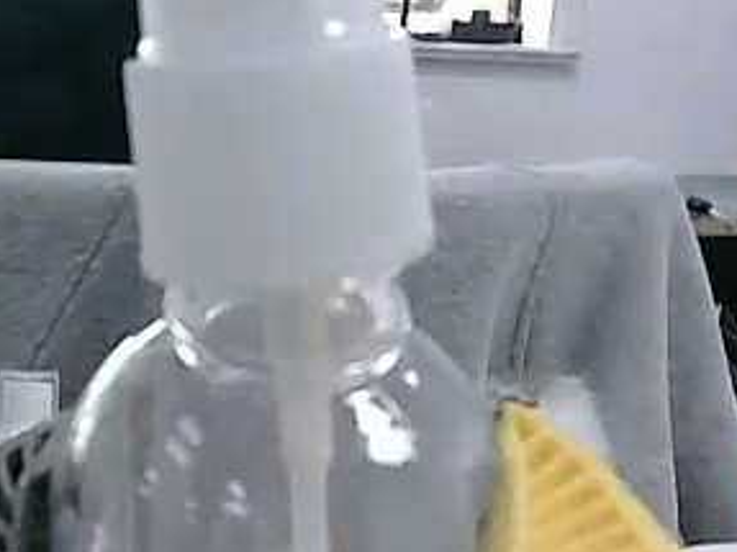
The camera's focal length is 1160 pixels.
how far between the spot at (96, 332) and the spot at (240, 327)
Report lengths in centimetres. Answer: Straight line: 38.6 cm.
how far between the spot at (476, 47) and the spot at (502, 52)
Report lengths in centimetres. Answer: Straight line: 6.6 cm.
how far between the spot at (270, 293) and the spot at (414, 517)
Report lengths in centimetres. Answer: Straight line: 2.3 cm.
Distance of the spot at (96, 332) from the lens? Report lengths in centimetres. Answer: Around 47.1 cm.
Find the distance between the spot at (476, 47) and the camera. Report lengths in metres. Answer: Roughly 2.790 m from the viewpoint.
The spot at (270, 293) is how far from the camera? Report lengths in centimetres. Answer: Maybe 9.6 cm.
